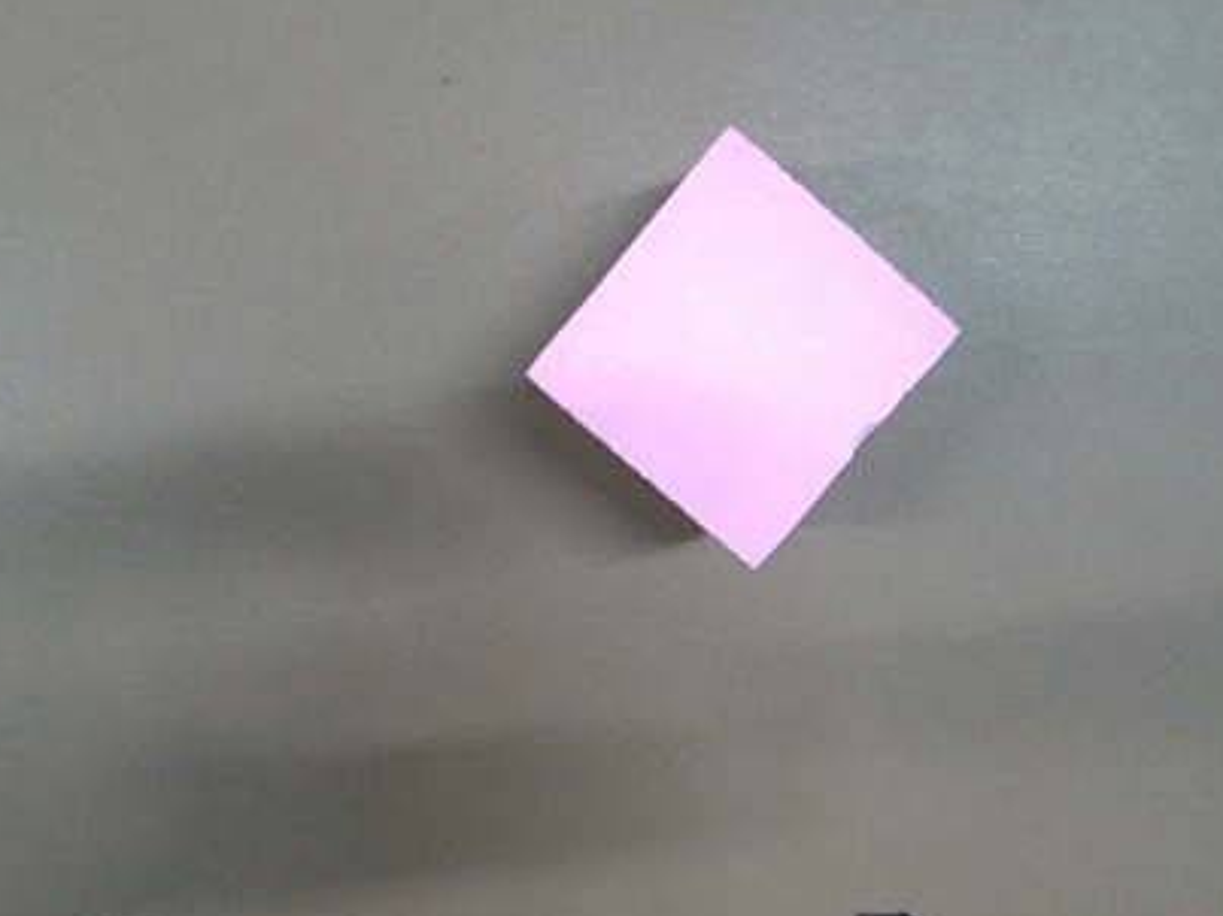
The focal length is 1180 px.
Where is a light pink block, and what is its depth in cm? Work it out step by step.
Location: (748, 341)
Endpoints: (638, 472), (844, 229)
Size in the image = √((844 − 638)² + (472 − 229)²) = 319 px
Real size ≈ 6.1 cm
Distance from the camera = focal length × real size ÷ size in the image = 1180 × 6.1 ÷ 319 = 22.6 cm
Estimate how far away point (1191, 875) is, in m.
0.30
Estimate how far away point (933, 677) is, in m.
0.29
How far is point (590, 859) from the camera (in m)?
0.30
